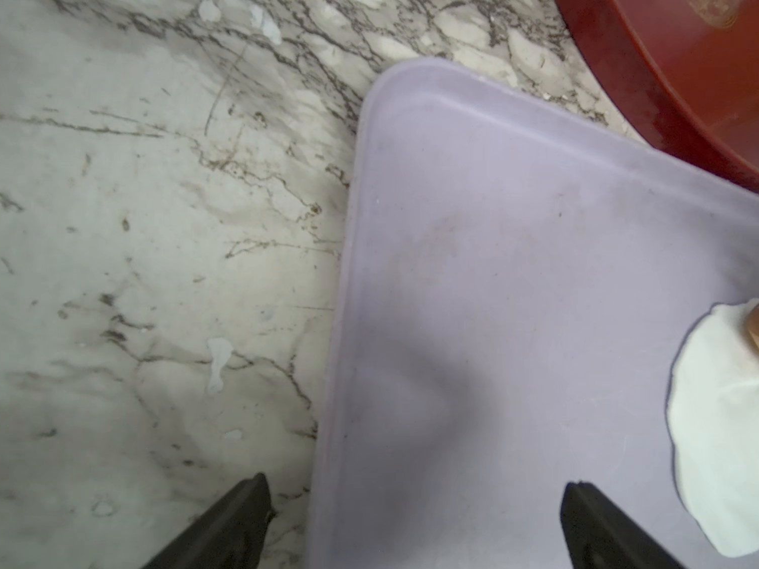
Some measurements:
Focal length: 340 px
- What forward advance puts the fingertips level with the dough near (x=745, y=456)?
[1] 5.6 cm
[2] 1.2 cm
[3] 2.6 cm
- 1
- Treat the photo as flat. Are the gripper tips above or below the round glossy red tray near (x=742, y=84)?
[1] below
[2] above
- 1
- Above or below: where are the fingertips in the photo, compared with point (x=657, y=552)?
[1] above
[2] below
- 1
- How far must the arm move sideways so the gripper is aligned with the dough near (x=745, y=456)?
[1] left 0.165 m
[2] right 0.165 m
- 2
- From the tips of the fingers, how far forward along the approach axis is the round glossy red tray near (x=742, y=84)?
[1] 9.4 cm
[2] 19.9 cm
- 2
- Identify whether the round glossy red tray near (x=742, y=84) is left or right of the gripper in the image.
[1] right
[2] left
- 1
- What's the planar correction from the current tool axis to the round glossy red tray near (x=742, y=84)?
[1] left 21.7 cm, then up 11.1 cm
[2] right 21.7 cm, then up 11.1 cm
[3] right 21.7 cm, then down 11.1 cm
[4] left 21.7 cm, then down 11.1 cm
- 2
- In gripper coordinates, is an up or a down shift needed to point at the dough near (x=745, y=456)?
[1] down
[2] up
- 1
